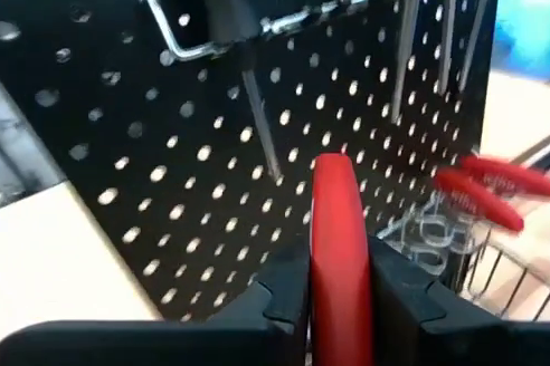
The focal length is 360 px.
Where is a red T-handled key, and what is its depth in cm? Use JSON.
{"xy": [471, 198], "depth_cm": 27.5}
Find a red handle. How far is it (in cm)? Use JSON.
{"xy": [342, 325], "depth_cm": 8.0}
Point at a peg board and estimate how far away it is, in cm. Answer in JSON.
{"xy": [139, 116], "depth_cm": 16.6}
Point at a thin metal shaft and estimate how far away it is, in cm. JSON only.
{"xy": [247, 75], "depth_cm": 17.4}
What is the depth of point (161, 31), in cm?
15.3
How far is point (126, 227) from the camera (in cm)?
18.7
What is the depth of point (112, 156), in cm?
16.7
